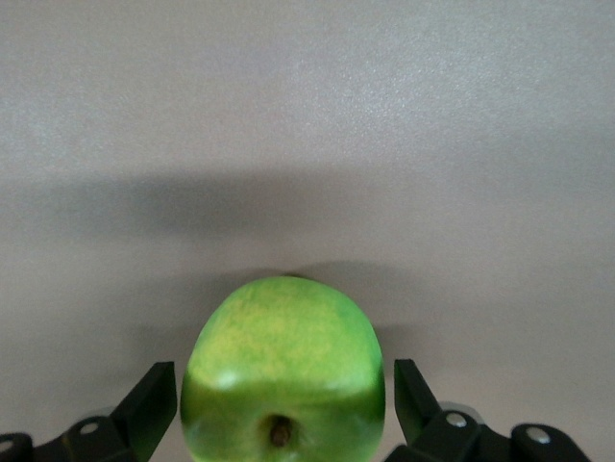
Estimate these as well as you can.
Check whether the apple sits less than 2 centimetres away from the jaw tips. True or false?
false
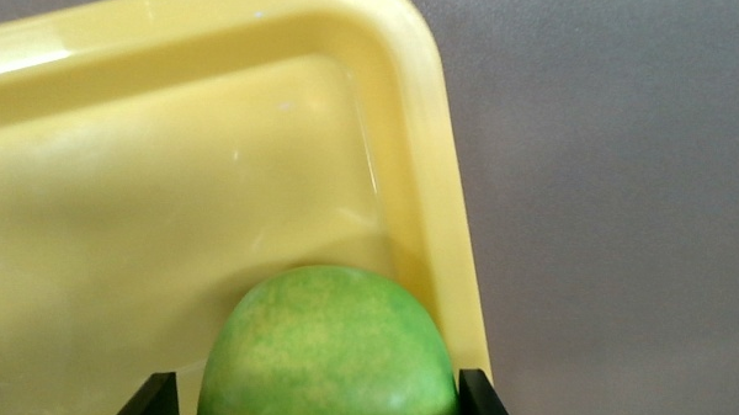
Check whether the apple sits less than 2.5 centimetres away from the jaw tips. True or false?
false
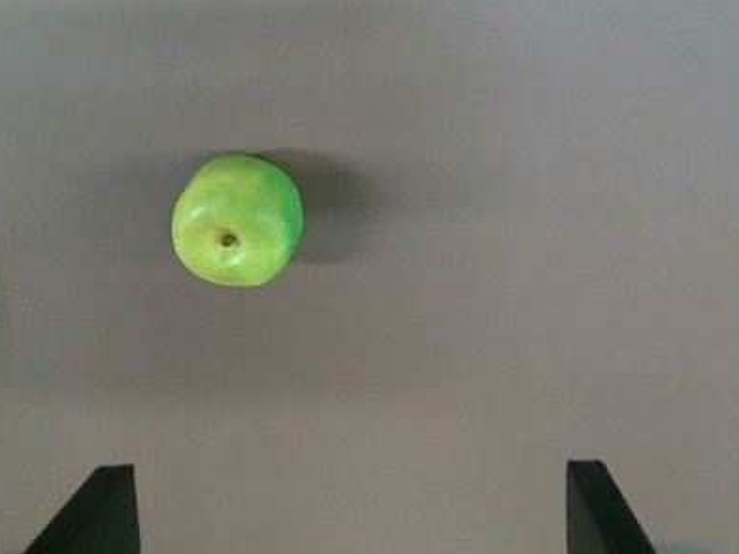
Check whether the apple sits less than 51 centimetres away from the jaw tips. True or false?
true
